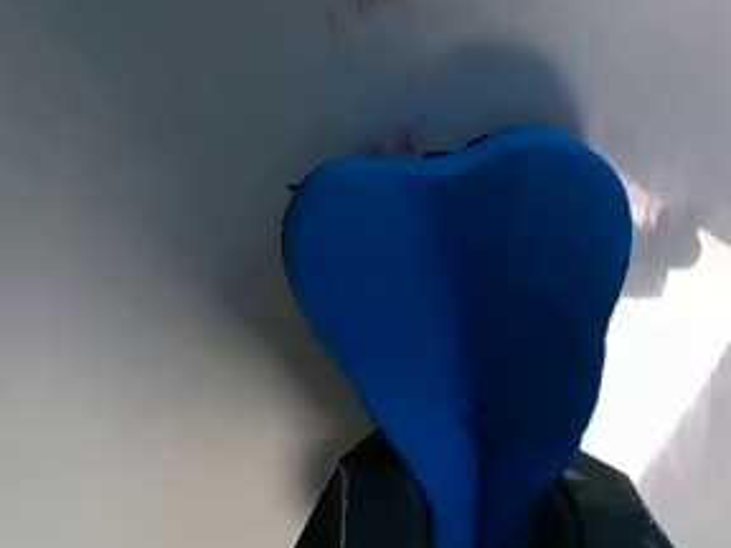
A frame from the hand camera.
From the spot at <295, 237> to the blue eraser at <463, 361> it is 22 millimetres.
The Euclidean distance from the spot at <168, 521> to the spot at <135, 287> measures 36 millimetres.
The camera's distance to the blue eraser at <463, 361> comes out to 105 millimetres.
Along the camera's viewing axis, the spot at <295, 237> is 103 millimetres out.
